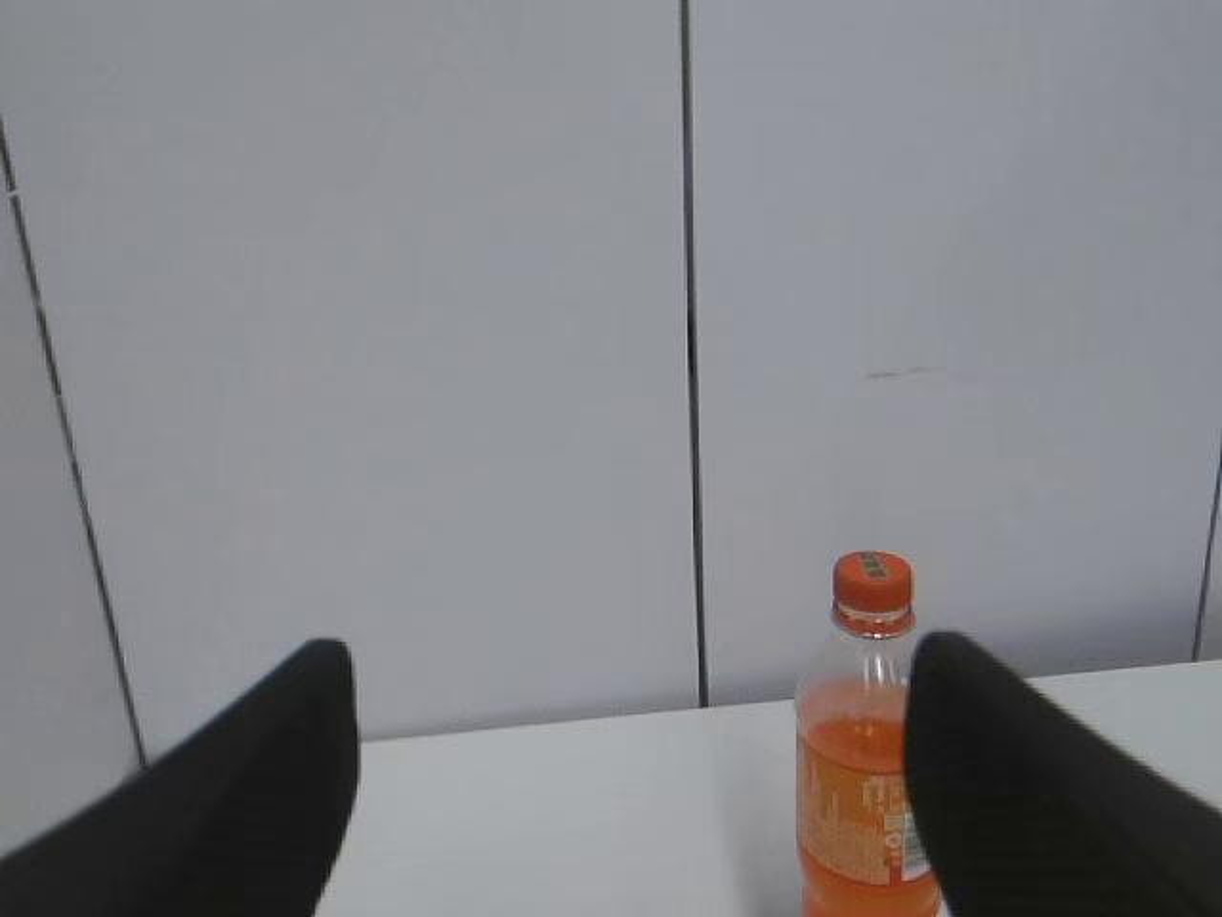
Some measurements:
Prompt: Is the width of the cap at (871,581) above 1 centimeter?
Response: Yep

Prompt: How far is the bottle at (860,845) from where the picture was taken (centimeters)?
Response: I'd say 36.9 centimeters.

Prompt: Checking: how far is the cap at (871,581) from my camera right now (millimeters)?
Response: I'd say 357 millimeters.

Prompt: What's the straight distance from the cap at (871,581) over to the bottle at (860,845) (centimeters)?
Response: Around 10.5 centimeters.

